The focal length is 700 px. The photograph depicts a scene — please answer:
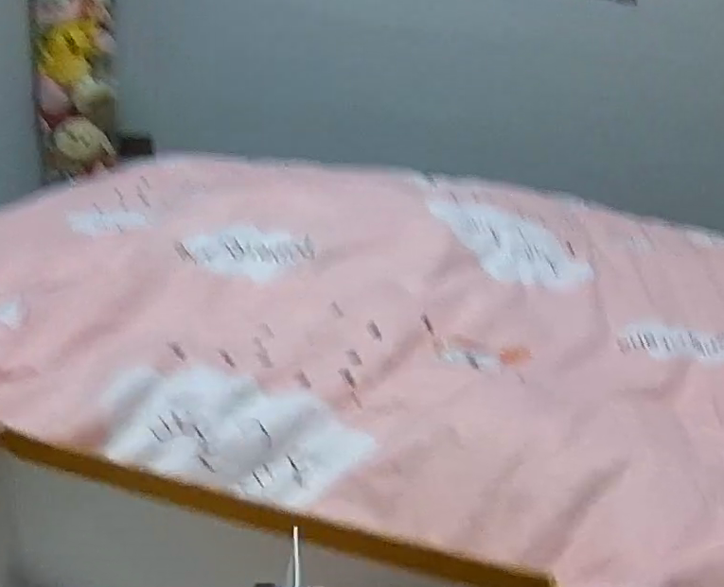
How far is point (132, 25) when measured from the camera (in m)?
2.175

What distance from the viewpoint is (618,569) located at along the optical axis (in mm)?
371

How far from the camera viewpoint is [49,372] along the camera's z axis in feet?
1.801

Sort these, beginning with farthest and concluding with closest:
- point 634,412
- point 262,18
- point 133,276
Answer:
point 262,18, point 133,276, point 634,412

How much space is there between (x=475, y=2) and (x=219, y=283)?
5.033ft

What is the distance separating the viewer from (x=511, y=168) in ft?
6.839

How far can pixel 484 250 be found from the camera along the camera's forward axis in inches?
36.27

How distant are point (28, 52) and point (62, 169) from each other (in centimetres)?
43.0

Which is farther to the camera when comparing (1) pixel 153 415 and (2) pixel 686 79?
(2) pixel 686 79

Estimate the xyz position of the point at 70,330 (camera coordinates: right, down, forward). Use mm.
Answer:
(-286, 29, 658)

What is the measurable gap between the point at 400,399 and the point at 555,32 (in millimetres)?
1710

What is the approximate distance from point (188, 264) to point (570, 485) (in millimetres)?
539

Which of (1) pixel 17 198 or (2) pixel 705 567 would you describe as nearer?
(2) pixel 705 567

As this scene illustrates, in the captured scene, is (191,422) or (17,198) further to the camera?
(17,198)

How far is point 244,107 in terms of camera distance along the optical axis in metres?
2.220

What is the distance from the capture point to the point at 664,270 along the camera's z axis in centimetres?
102.0

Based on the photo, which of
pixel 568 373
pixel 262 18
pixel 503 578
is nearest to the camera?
pixel 503 578

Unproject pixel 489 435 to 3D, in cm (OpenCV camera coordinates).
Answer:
(8.9, 9.6, 47.8)

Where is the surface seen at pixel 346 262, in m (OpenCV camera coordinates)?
(-0.017, -0.037, 0.830)

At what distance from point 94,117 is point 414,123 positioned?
1027 millimetres

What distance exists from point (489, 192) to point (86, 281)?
67.0 cm

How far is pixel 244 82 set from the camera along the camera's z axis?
2187 millimetres

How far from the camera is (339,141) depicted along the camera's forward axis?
86.12 inches
